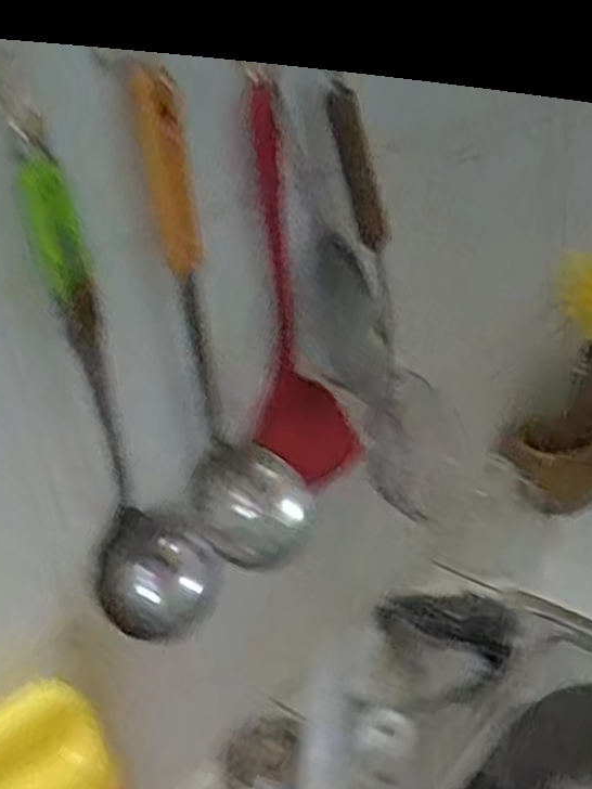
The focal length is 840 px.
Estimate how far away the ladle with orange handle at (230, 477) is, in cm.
56.1
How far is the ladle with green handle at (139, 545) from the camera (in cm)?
51.4
